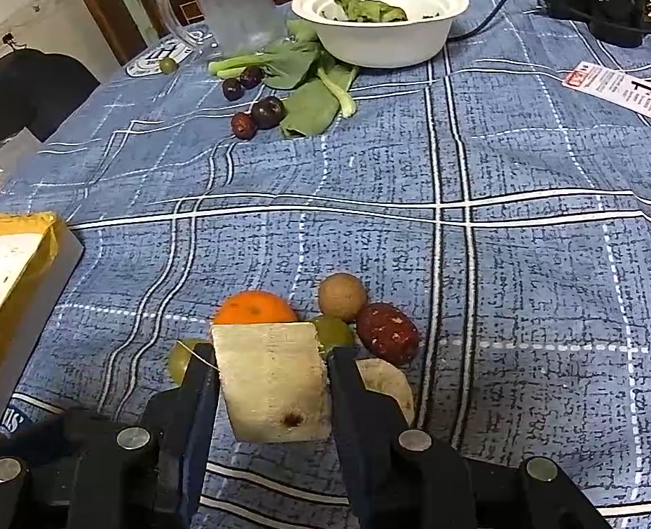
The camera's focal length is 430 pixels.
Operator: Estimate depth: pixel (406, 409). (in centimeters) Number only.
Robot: 14.9
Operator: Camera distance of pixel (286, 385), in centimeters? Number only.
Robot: 11.5
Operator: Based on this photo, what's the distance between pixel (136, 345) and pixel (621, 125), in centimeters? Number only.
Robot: 32.5
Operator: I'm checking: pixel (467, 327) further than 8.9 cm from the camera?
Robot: Yes
